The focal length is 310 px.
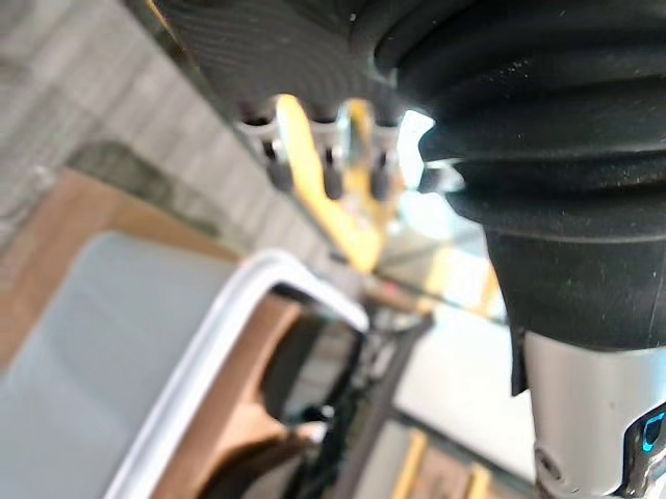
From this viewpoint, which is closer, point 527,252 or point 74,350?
point 527,252

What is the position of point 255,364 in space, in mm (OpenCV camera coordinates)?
(-93, 113, 335)

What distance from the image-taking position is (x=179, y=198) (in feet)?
2.496

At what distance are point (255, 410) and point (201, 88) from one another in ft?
2.262

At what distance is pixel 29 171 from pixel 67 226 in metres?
0.137

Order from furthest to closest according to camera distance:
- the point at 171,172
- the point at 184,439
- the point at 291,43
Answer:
the point at 171,172 → the point at 184,439 → the point at 291,43

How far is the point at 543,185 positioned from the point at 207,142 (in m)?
0.843

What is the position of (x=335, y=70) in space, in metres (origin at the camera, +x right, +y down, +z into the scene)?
(-0.002, -0.050, 0.083)

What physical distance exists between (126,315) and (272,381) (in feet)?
0.620

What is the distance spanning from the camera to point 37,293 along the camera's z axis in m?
0.437

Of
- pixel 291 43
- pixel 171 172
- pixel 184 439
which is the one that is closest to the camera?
pixel 291 43

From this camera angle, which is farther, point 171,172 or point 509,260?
point 171,172

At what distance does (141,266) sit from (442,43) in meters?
0.429

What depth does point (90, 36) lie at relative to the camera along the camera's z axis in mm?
509

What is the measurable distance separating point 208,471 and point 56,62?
2.063ft

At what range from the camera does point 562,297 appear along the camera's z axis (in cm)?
7.3

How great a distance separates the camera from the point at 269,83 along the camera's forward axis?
89 mm

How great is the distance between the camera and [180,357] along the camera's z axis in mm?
316

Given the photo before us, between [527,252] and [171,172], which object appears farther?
[171,172]

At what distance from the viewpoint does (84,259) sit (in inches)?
16.95

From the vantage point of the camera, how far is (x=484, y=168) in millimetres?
68

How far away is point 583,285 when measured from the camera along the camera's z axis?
0.226ft

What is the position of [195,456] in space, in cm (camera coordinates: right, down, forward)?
(-14.7, 19.7, 31.3)
